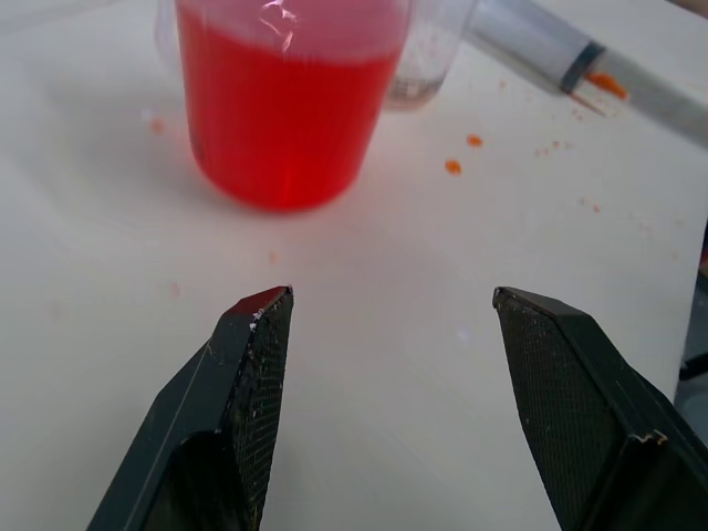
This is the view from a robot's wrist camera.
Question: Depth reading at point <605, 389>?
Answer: 6.3 cm

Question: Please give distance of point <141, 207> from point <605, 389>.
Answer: 17.8 cm

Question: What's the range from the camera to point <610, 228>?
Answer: 25.1 cm

